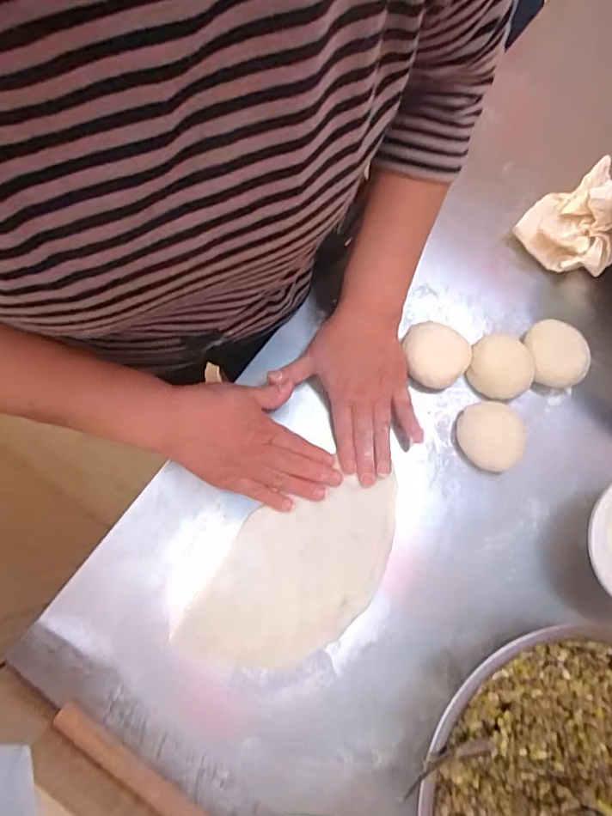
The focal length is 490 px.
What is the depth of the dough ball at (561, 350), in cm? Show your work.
Endpoints: (556, 319), (556, 390)
True span ≈ 7.1 cm
Span in pixels = 390 - 319 = 71 px
Distance = focal length · true span / span in pixels = 490 · 7.1 / 71 = 49.0 cm
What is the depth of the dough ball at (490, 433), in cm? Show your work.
Endpoints: (490, 401), (490, 473)
True span ≈ 6.9 cm
Span in pixels = 473 - 401 = 72 px
Distance = focal length · true span / span in pixels = 490 · 6.9 / 72 = 47.0 cm
